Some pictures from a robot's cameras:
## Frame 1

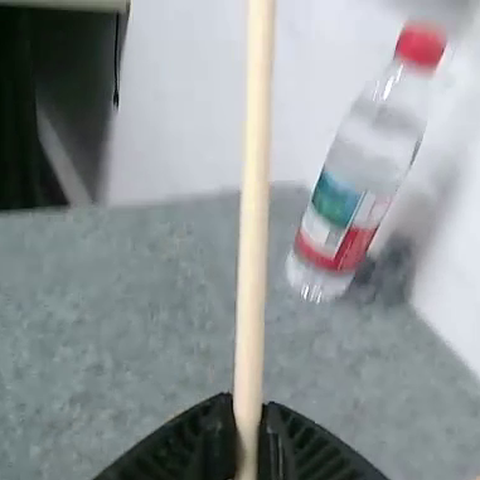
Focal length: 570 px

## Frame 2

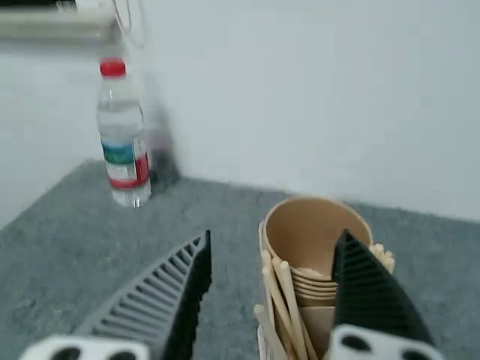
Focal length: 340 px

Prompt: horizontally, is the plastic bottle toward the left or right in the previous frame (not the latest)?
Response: Right

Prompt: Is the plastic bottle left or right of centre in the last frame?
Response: Left

